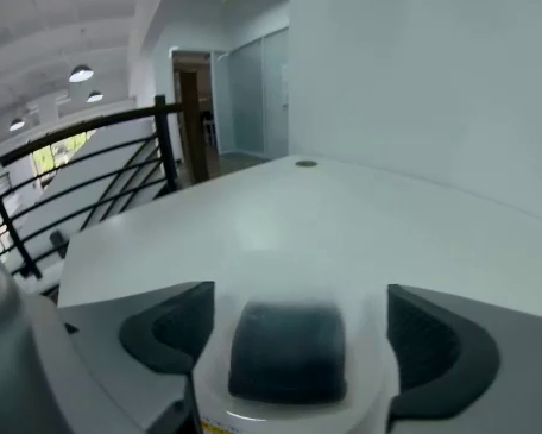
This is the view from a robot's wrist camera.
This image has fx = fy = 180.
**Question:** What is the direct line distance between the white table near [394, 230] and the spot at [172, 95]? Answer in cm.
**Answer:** 410.9 cm

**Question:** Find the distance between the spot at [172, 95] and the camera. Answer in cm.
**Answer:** 287.3 cm

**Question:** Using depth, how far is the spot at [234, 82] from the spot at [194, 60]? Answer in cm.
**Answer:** 113.3 cm

